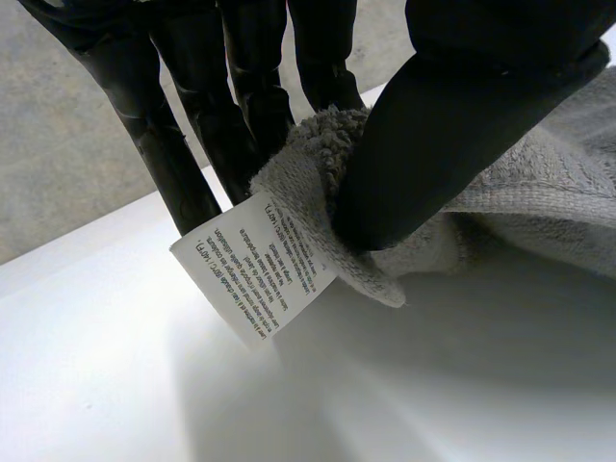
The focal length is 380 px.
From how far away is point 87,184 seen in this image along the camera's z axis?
592 mm

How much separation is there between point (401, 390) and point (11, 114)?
0.626 metres

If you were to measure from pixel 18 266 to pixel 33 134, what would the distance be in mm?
191

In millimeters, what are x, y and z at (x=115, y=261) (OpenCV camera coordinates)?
(-218, 31, 424)

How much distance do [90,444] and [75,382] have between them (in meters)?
0.066

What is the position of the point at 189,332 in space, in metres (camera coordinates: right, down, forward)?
(-0.086, 0.070, 0.269)

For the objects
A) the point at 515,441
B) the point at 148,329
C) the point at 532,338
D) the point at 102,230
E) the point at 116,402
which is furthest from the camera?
the point at 102,230

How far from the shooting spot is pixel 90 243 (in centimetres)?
51.4

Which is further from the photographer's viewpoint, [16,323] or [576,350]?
[16,323]

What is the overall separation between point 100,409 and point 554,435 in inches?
9.55

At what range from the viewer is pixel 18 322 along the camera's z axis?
371 millimetres

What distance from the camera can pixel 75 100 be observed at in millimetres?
552

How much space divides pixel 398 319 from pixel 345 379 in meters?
0.048

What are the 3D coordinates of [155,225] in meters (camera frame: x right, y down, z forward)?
(-0.196, -0.011, 0.482)

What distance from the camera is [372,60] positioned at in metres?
0.742

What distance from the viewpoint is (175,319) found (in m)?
0.288

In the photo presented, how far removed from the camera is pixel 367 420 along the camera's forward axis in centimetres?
17.1

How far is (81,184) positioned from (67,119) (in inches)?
3.83

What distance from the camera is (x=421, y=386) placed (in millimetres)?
177

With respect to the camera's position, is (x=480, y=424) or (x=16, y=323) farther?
(x=16, y=323)

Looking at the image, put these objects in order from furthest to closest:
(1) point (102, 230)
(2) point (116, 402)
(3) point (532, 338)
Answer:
(1) point (102, 230) → (2) point (116, 402) → (3) point (532, 338)

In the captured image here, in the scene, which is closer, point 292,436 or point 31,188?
point 292,436

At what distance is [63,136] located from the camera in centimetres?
55.9
